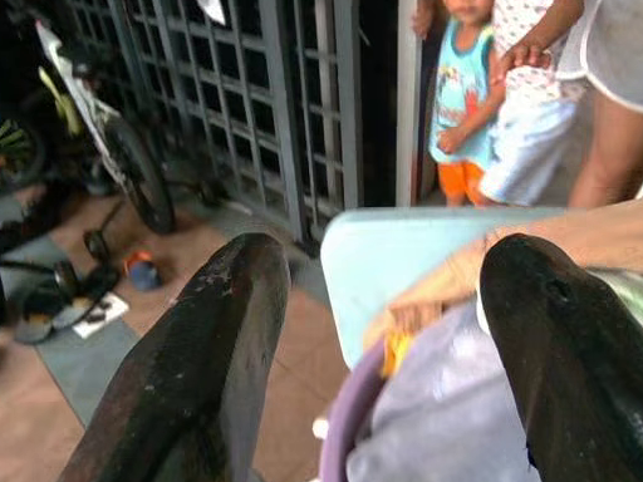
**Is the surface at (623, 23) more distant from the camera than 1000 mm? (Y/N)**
N

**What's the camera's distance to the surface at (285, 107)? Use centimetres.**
I'd estimate 129.2 cm.

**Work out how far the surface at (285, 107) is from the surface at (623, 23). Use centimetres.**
77.0 cm

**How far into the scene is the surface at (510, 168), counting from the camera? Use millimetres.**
Looks like 1056 mm.

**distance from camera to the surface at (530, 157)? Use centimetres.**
About 102.2 cm.

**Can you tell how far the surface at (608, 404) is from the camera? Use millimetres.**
About 60 mm from the camera.

